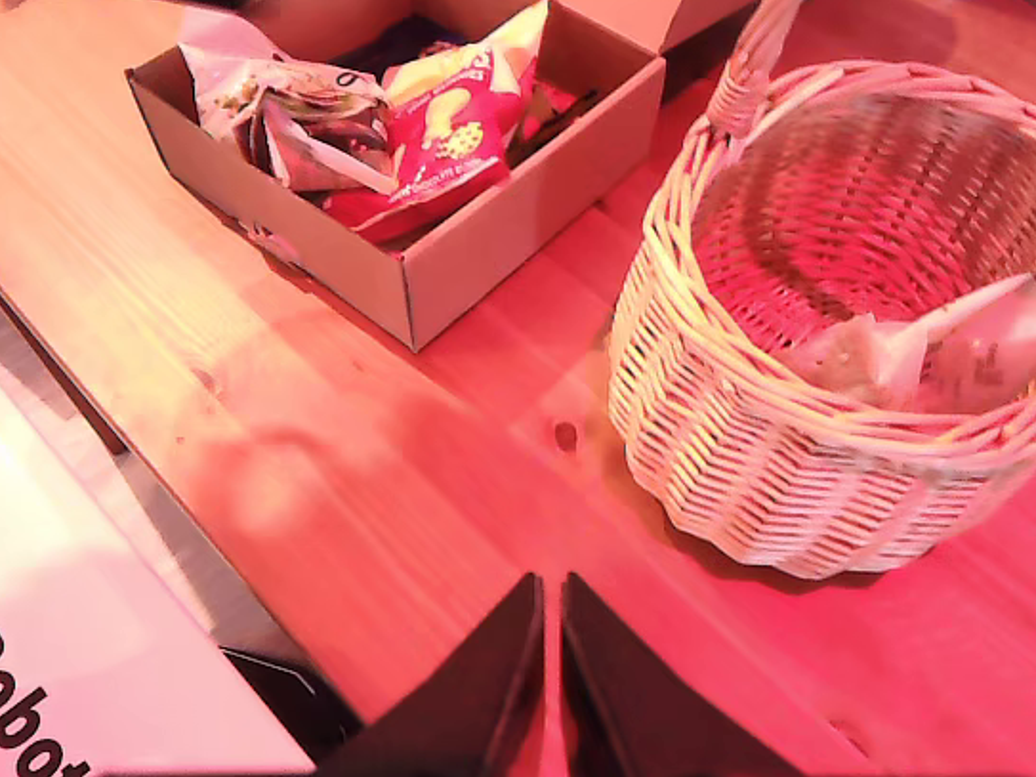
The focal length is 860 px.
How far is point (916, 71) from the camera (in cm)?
38.0
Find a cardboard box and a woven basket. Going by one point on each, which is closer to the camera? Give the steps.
Cardboard box: pixel (413, 291), depth ≈ 39.5 cm
Woven basket: pixel (832, 193), depth ≈ 43.5 cm
Depths: 39.5 < 43.5
Answer: cardboard box
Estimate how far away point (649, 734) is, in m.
0.085
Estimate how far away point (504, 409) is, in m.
0.420
